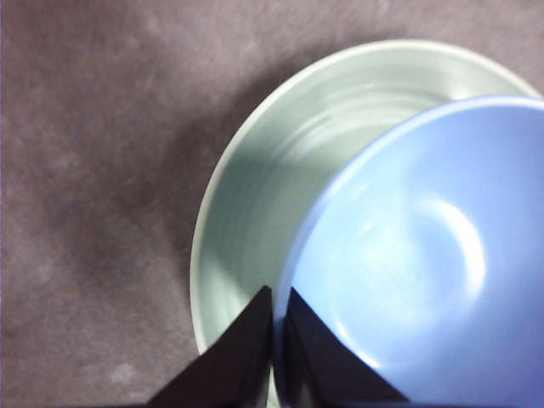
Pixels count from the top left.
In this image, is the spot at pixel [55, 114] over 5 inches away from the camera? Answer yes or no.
yes
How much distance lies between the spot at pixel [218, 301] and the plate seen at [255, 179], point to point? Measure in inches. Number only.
2.1
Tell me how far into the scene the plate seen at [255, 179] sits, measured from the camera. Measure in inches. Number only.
6.5
